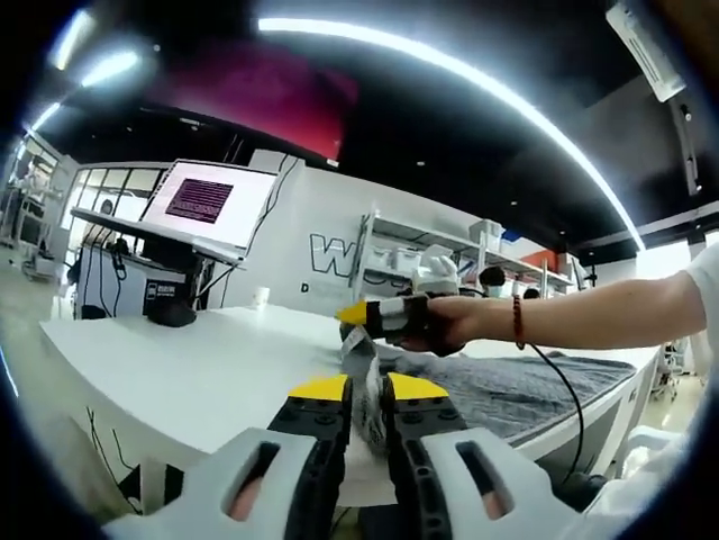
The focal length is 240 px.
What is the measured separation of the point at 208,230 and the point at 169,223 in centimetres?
10.7

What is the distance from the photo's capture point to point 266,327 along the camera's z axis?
19.06 inches

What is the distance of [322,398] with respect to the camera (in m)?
0.084

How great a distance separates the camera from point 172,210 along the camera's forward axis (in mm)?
389

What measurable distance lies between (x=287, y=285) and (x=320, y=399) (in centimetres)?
224.4

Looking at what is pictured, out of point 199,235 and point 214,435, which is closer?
point 214,435

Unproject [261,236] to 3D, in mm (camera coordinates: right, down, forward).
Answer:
(-1049, -339, 2268)

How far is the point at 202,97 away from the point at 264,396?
618mm

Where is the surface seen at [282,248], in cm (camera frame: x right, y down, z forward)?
(-81.4, -22.0, 229.1)

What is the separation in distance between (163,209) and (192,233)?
114mm

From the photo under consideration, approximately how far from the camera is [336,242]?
2460mm

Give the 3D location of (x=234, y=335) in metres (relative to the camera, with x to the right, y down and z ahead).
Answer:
(-0.215, 0.110, 0.344)

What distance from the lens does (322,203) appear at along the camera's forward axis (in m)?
2.523

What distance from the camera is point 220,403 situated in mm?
126

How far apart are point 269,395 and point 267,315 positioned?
0.593m

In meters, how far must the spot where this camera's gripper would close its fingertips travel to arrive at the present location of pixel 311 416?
0.055

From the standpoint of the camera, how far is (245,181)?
0.478 metres

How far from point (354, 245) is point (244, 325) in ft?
6.828

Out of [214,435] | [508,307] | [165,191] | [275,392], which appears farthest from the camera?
[165,191]

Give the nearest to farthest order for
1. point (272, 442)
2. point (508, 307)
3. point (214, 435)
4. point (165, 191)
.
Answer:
point (272, 442)
point (214, 435)
point (508, 307)
point (165, 191)

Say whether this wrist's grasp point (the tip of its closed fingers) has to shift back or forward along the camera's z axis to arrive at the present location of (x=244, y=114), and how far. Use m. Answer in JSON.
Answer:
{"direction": "forward", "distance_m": 0.302}

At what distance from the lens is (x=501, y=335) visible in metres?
0.242

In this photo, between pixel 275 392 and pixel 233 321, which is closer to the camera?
pixel 275 392

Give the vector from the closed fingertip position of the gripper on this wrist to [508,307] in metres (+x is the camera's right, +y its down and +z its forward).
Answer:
(0.173, -0.006, 0.116)

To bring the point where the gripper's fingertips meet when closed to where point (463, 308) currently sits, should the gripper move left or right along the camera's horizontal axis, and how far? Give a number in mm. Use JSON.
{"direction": "right", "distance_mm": 127}

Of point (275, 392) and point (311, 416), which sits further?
point (275, 392)

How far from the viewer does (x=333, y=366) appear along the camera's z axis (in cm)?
27.3
